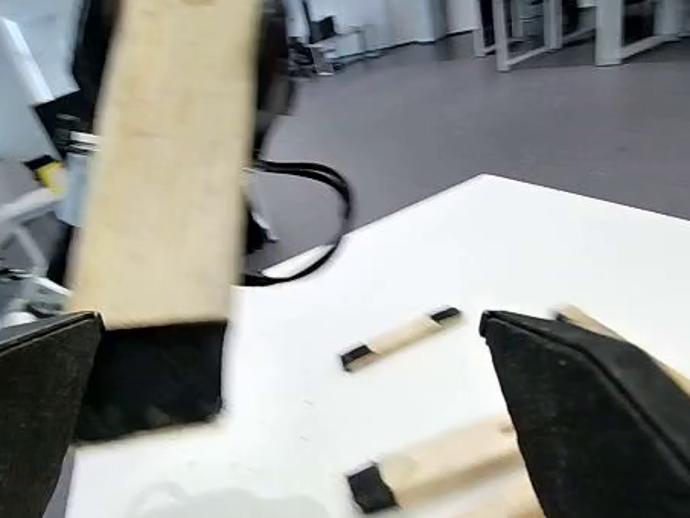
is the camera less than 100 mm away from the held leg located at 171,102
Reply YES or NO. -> NO
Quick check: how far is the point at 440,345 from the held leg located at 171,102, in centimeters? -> around 38.4 cm
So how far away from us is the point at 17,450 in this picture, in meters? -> around 0.064 m
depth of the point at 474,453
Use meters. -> around 0.330 m
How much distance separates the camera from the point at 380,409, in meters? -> around 0.423 m
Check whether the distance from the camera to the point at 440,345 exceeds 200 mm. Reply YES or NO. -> YES
